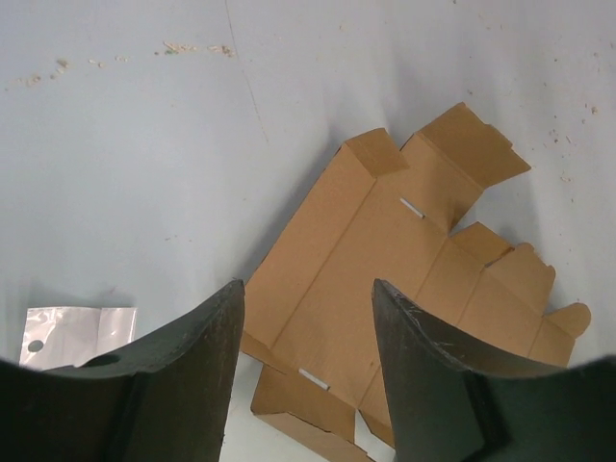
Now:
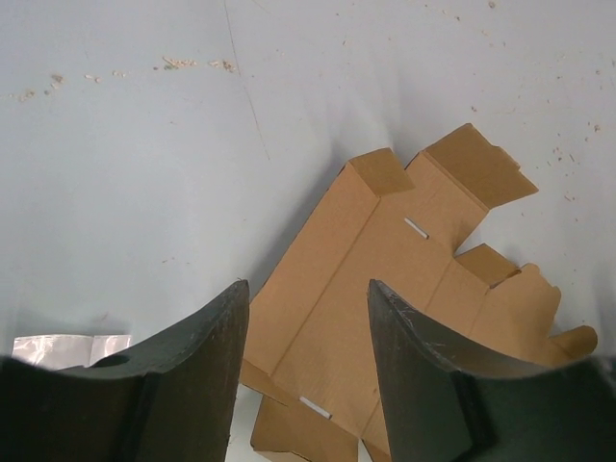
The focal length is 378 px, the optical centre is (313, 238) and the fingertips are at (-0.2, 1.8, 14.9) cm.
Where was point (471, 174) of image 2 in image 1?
[465, 154]
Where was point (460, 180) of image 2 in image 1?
[454, 160]
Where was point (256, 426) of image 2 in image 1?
[256, 393]
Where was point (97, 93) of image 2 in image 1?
[100, 78]
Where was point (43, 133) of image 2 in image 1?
[50, 116]
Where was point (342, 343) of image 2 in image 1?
[340, 318]
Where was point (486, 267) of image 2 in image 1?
[481, 245]
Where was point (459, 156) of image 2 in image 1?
[453, 136]
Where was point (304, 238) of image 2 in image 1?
[302, 216]
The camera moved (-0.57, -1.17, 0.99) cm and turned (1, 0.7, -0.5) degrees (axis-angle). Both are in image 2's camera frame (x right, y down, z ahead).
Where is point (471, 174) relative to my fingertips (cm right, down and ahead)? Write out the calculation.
Match in image 1: (465, 154)
Lens distortion: small
Without the rotation = (465, 154) rotated by (-1, -0.7, 0.5) degrees = (460, 163)
Shift in x = 460 - 471 = -11 px
Pixels from centre = 460 - 313 = 147 px
Depth = (focal length * move right - pixels from centre * move ahead) / shift = (378 * (-0.57) - 147 * 0.99) / (-11) = (-215.46 - 145.53) / (-11) = -360.99 / (-11) = 32.8 cm
Right of the camera = (x - centre x) * depth / focal length = (471 - 313) * 32.8 / 378 = 13.7 cm
Down from the camera = (y - centre y) * depth / focal length = (174 - 238) * 32.8 / 378 = -5.6 cm
Offset = (right, down, depth) - fingertips = (13.7, -5.6, 32.8) - (-0.2, 1.8, 14.9) = (13.9, -7.4, 17.9) cm
Between the fingers? no
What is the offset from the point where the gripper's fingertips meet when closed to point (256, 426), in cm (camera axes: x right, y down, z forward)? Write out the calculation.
Match in image 1: (256, 393)
Lens distortion: small
Without the rotation = (256, 393) rotated by (-1, -0.7, 0.5) degrees = (249, 401)
Shift in y = 401 - 426 = -25 px
Pixels from centre = 401 - 238 = 163 px
Depth = (focal length * move down - pixels from centre * move ahead) / shift = (378 * (-1.17) - 163 * 0.99) / (-25) = (-442.26 - 161.37) / (-25) = -603.63 / (-25) = 24.1 cm
Right of the camera = (x - centre x) * depth / focal length = (256 - 313) * 24.1 / 378 = -3.6 cm
Down from the camera = (y - centre y) * depth / focal length = (426 - 238) * 24.1 / 378 = 12.0 cm
Offset = (right, down, depth) - fingertips = (-3.6, 12.0, 24.1) - (-0.2, 1.8, 14.9) = (-3.4, 10.2, 9.2) cm
Between the fingers? no
